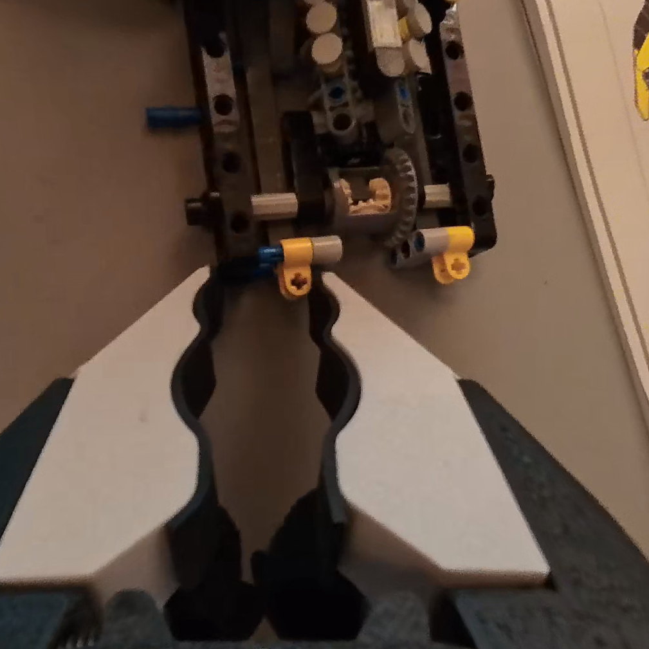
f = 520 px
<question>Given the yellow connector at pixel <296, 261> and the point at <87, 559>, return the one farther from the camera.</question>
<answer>The yellow connector at pixel <296, 261> is deeper.</answer>
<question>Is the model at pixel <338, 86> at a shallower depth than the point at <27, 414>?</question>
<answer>nope</answer>
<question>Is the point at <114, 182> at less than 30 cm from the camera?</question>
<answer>yep</answer>
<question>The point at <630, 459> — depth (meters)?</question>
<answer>It's about 0.199 m away.</answer>
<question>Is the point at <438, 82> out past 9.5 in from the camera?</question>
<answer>nope</answer>
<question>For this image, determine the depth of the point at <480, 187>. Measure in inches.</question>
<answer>It's about 6.3 in away.</answer>
